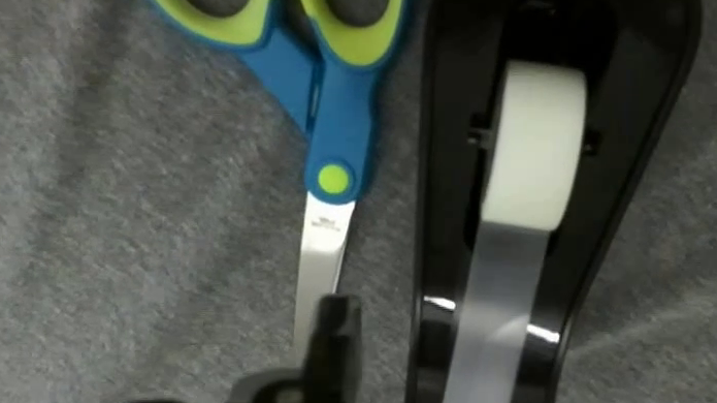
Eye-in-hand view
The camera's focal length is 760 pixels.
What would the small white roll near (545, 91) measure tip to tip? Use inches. 1.6 inches
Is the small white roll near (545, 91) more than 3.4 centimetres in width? no
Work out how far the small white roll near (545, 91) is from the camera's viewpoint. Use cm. 18.4 centimetres
